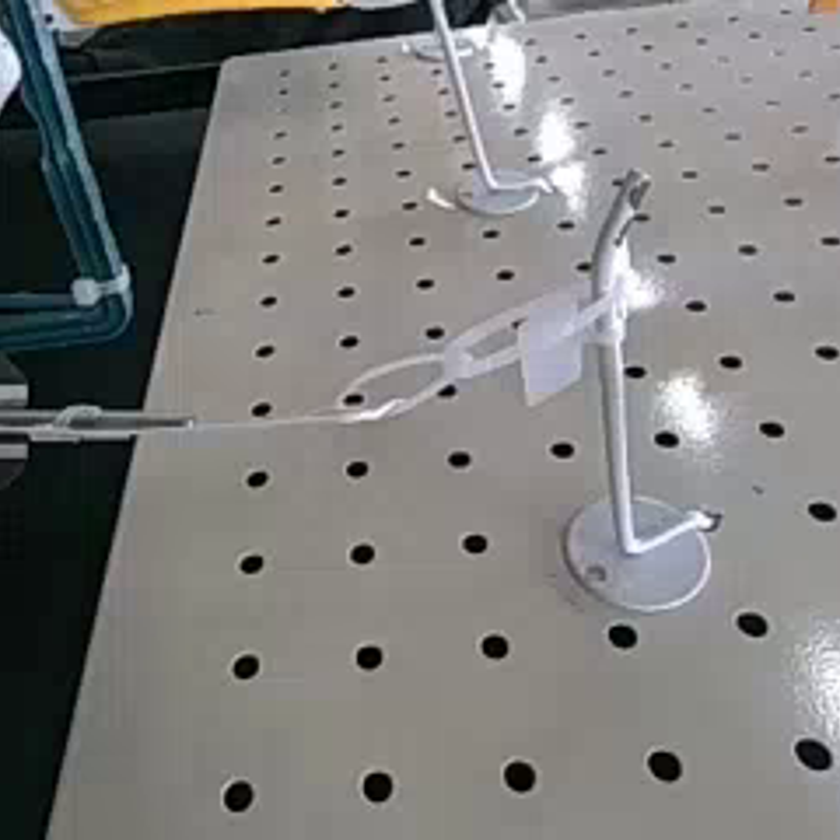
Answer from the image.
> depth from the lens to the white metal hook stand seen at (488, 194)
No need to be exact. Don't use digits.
Thirty-one centimetres
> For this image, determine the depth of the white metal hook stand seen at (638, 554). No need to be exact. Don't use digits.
Eighteen centimetres
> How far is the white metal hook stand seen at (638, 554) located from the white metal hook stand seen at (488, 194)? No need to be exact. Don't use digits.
Eighteen centimetres
